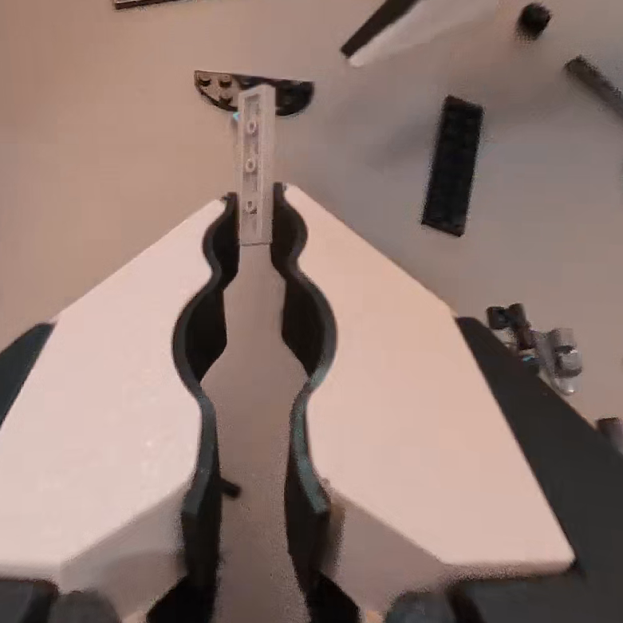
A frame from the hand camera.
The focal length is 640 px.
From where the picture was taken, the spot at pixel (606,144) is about 29 centimeters away.
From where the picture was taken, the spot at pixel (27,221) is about 20 centimeters away.
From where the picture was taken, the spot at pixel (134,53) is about 24 centimeters away.
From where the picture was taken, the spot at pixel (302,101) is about 25 centimeters away.
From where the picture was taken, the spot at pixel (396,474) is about 7 centimeters away.
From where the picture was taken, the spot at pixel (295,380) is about 21 centimeters away.
